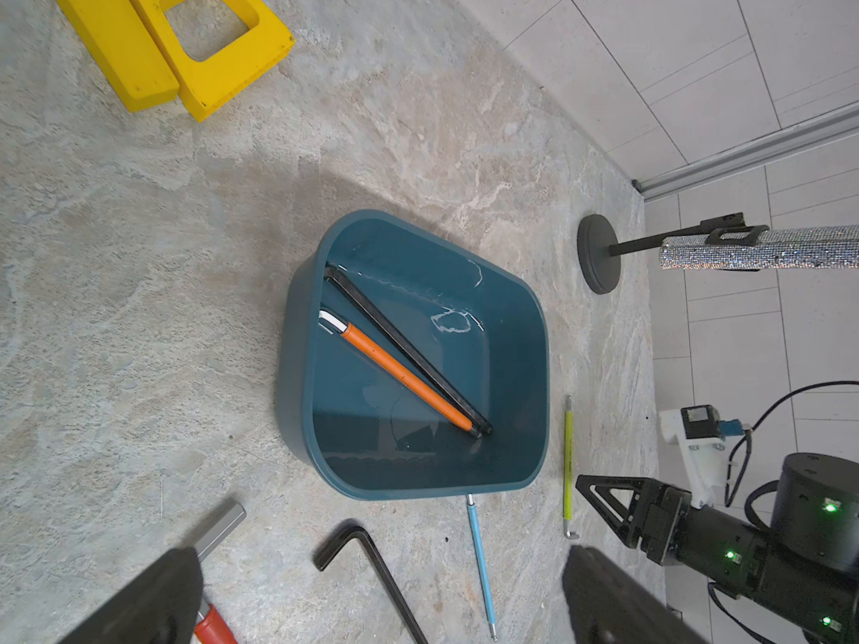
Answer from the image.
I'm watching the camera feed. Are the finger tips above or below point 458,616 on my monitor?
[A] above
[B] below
[A]
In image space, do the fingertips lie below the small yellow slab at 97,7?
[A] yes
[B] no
[A]
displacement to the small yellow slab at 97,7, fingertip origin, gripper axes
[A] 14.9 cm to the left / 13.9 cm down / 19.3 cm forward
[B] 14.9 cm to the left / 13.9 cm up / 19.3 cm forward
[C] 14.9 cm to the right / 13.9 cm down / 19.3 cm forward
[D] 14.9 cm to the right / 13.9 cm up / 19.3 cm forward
[B]
